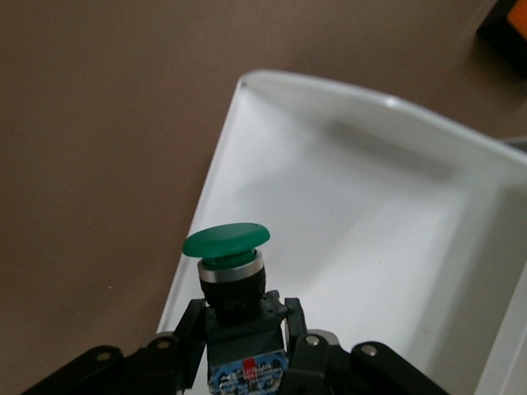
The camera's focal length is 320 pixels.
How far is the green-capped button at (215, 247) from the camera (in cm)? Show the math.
Actual size ≈ 3.5 cm
Endpoints: (184, 252), (267, 241)
Size in pixels = √((267 - 184)² + (252 - 241)²) = 84 px
Distance from the camera = focal length × actual size / size in pixels = 320 × 3.5 / 84 = 13.3 cm
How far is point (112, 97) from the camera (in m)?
0.257
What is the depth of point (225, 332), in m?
0.130
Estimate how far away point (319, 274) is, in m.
0.222
